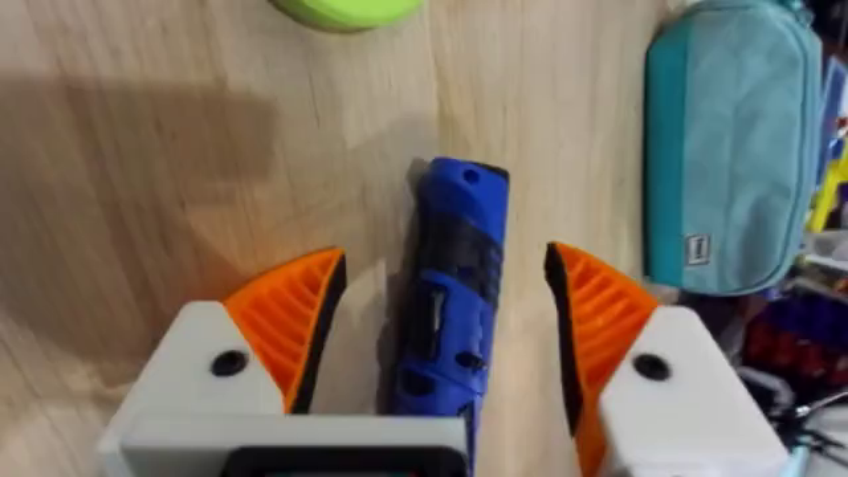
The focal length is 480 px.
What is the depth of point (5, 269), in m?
0.132
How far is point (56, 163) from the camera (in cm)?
13.3
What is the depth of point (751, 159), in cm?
33.9
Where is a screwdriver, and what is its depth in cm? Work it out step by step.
Position in the image: (452, 286)
Endpoints: (405, 308), (495, 321)
Apparent size = √((495 − 405)² + (321 − 308)²) = 91 px
Actual size ≈ 4.1 cm
Depth = focal length × actual size / apparent size = 480 × 4.1 / 91 = 21.6 cm
